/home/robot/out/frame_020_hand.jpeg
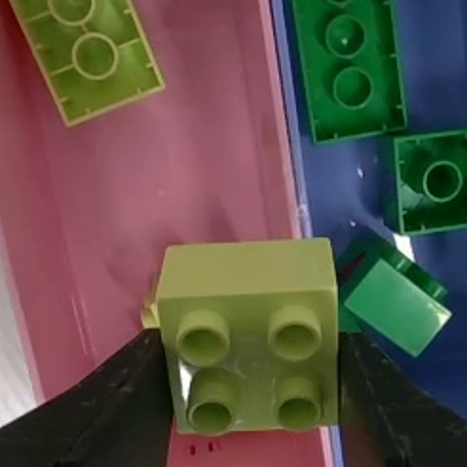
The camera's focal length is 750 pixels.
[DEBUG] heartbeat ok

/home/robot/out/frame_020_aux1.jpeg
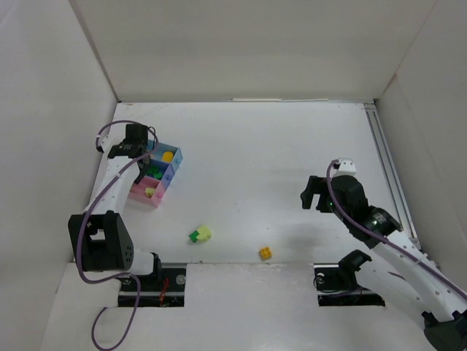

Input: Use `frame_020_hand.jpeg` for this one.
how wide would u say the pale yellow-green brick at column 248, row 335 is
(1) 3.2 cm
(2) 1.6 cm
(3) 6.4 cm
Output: 1
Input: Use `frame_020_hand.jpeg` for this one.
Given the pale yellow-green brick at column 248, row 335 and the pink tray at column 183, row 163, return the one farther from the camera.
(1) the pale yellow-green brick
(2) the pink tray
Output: 2
